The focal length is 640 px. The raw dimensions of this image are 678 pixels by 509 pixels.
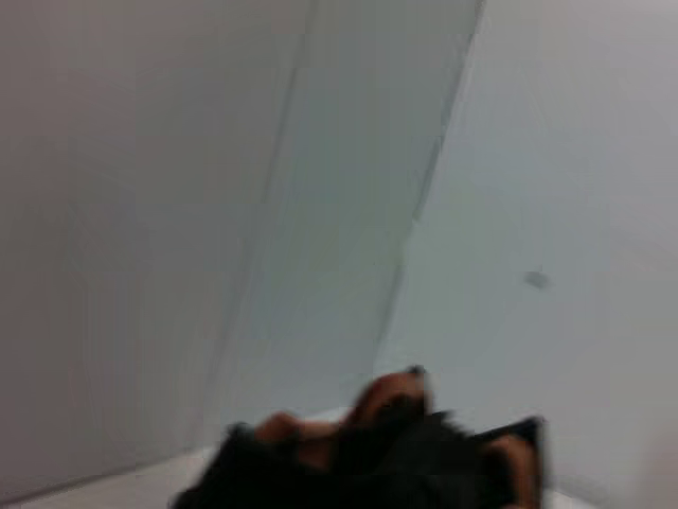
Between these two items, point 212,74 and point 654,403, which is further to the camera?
point 654,403

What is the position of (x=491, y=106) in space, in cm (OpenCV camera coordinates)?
(23.1, -21.9, 94.3)

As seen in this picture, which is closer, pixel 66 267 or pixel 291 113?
pixel 66 267

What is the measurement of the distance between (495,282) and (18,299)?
0.660 metres

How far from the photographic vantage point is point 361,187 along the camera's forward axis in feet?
2.783

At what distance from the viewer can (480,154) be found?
3.130 feet

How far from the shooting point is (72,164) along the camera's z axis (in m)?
0.500

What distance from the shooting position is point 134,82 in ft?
1.723

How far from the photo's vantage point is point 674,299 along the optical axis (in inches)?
32.97

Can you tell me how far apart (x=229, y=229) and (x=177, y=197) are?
0.083 metres

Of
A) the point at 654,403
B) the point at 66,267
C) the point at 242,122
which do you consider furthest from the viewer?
the point at 654,403

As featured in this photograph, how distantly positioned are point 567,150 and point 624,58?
5.23 inches

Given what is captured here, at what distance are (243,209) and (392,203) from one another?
306 millimetres

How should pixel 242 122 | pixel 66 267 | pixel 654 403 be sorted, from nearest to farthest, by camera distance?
pixel 66 267
pixel 242 122
pixel 654 403

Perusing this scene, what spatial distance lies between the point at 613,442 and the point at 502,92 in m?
0.509

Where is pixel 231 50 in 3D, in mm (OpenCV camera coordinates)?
(-93, -192, 601)

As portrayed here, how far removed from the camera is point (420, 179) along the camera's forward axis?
96.5cm

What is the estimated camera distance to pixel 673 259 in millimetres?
836

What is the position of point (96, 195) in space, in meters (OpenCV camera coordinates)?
(-0.190, -0.050, 0.525)

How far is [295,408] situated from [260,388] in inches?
3.88

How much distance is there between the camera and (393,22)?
79.4 cm

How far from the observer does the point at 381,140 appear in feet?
2.790

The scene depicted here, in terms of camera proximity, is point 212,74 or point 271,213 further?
point 271,213
